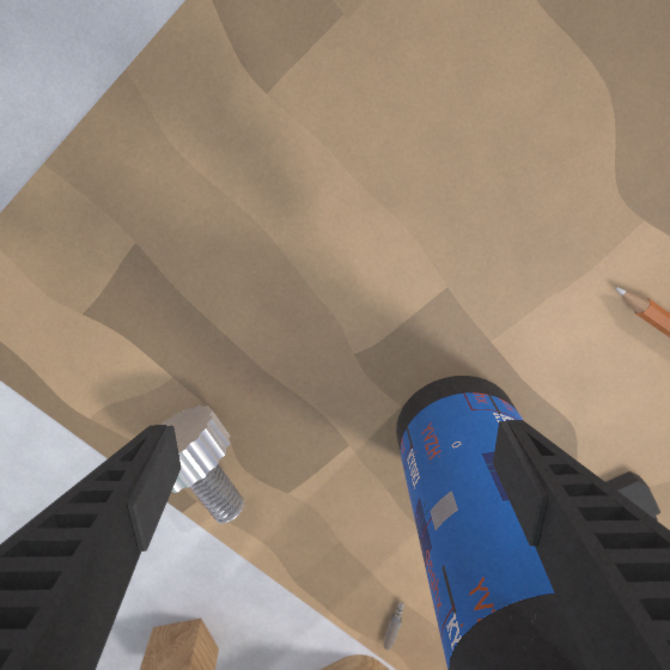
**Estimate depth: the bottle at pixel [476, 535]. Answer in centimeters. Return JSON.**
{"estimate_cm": 14.9}

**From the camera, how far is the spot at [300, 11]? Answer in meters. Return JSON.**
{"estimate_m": 0.163}

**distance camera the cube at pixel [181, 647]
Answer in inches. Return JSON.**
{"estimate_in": 11.0}

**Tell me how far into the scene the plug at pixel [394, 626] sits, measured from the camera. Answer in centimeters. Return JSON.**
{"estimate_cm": 29.0}

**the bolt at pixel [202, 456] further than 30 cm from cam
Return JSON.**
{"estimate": false}

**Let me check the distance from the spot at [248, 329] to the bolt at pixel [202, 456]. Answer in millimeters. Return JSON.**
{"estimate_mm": 56}

